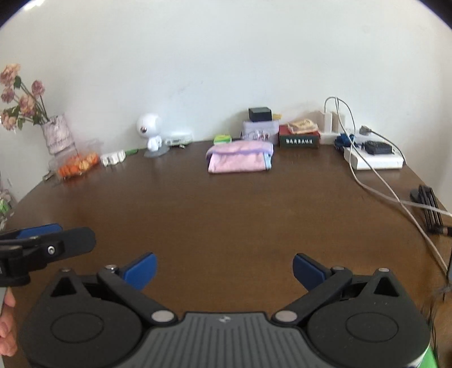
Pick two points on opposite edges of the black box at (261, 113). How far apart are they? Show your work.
Actual size ≈ 6.1 cm
Edge pixels: (248, 115), (272, 113)
Apparent size = sqrt((272 - 248)^2 + (115 - 113)^2) = 24 px
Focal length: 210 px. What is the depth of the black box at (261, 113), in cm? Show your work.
Depth = focal length * actual size / apparent size = 210 * 6.1 / 24 = 53.4 cm
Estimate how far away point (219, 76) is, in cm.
52.4
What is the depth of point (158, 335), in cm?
4.6
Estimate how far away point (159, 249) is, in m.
0.285
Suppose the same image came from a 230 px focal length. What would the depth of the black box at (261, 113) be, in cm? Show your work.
Depth = focal length * actual size / apparent size = 230 * 6.1 / 24 = 58.5 cm
